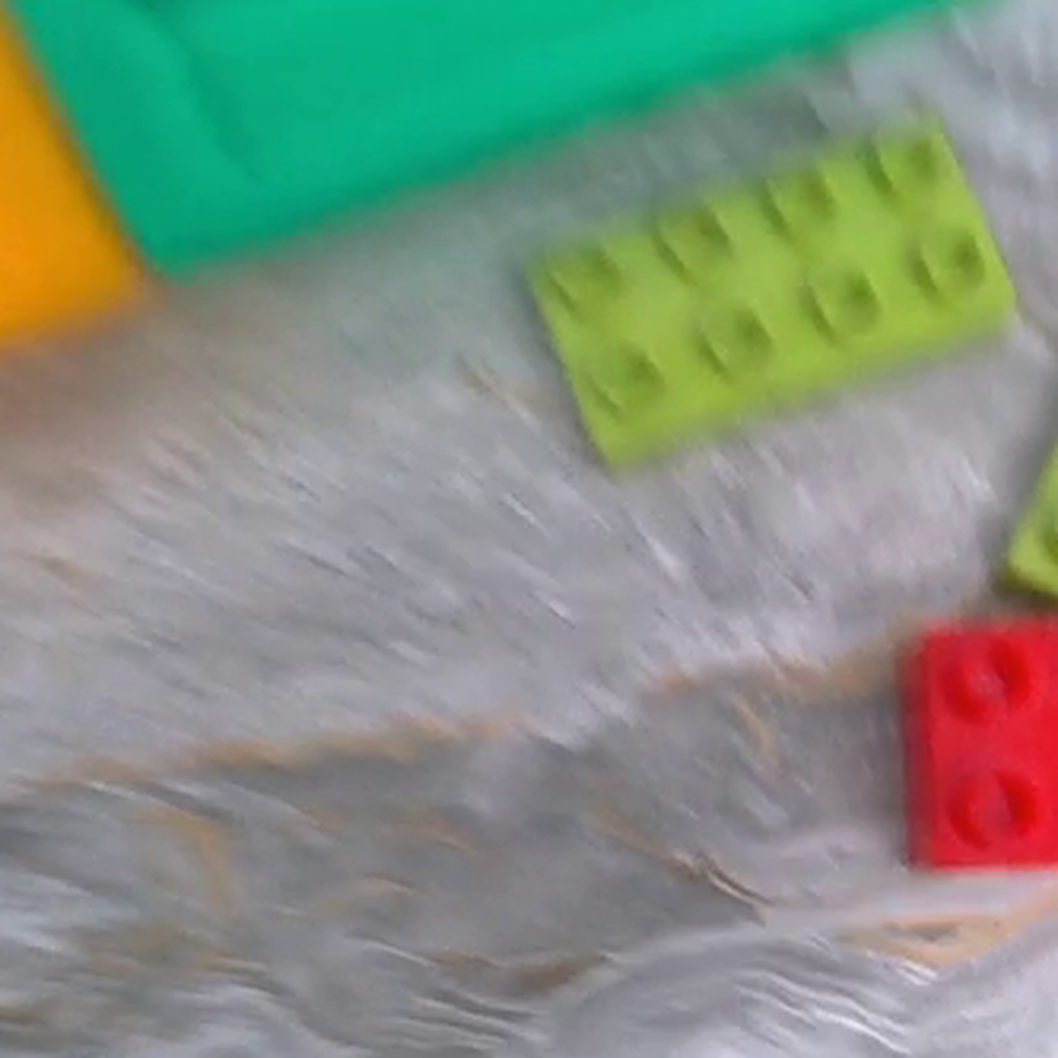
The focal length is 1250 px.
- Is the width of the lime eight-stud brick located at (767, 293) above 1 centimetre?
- yes
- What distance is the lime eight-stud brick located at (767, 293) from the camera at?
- about 17.7 centimetres
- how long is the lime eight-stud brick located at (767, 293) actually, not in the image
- about 6.3 centimetres
